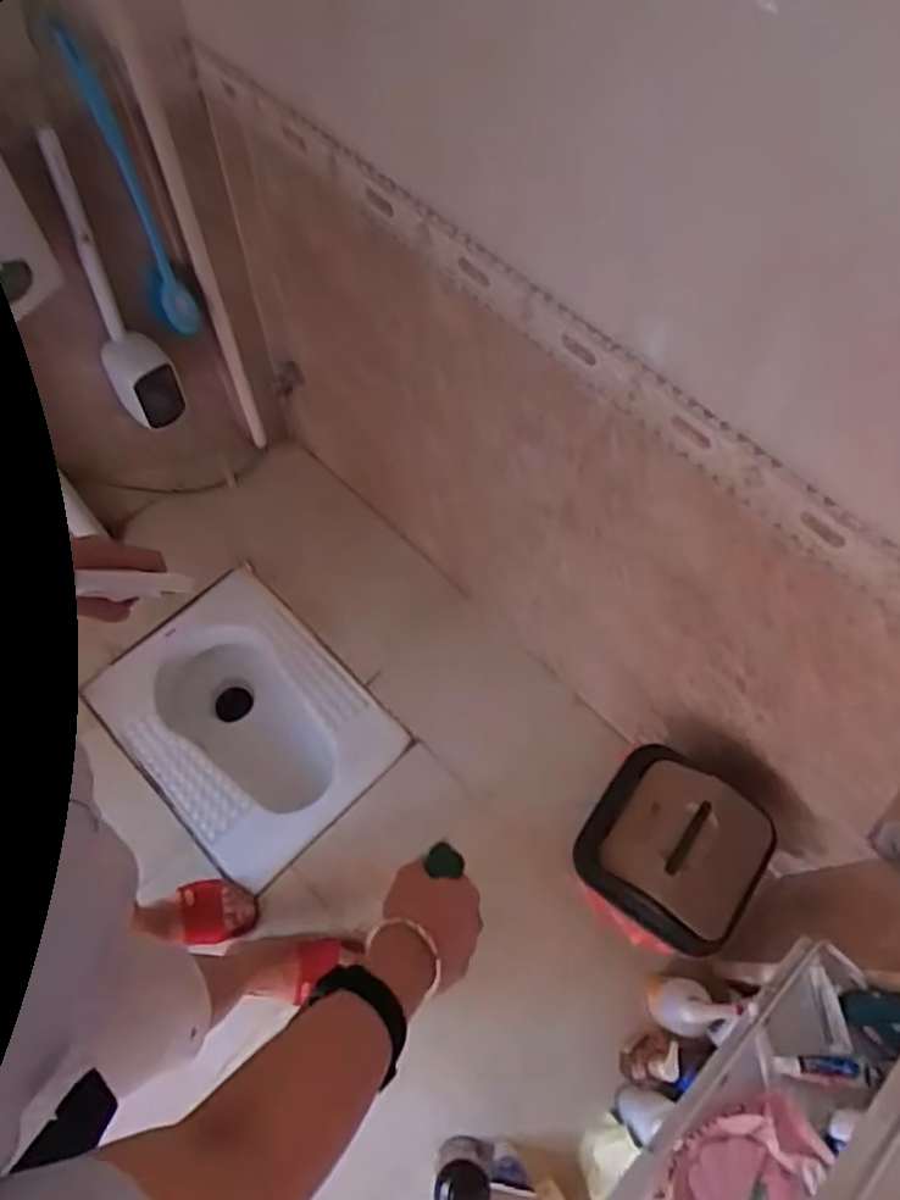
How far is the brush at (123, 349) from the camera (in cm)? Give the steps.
Edges: (35, 134), (178, 420)
Actual span across the line of sight ~ 45.6 cm
Apparent span = sqrt((178 - 35)**2 + (420 - 134)**2) = 320 px
Focal length ~ 730 px
Distance from the camera = focal length * actual span / apparent span = 730 * 45.6 / 320 = 104.0 cm
